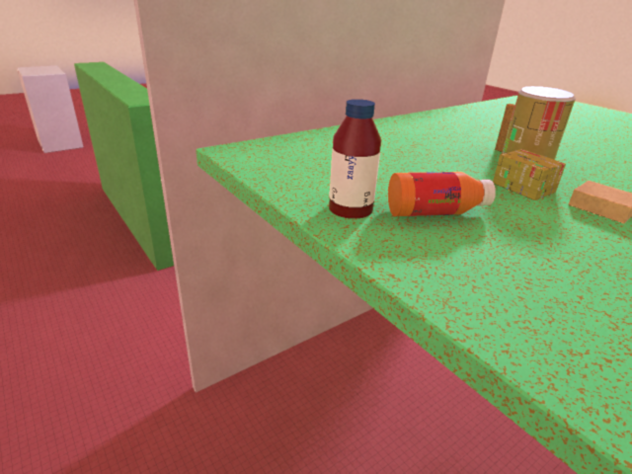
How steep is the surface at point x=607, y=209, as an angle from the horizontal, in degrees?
90

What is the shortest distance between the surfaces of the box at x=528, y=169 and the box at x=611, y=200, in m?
0.026

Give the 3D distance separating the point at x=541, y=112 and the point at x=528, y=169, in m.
0.103

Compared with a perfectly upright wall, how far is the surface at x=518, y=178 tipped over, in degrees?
0

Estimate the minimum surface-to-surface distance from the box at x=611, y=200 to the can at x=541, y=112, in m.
0.073

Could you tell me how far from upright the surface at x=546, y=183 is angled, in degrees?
0

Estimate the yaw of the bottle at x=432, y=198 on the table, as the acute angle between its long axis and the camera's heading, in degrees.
80

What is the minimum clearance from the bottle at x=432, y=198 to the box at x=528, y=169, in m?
0.079

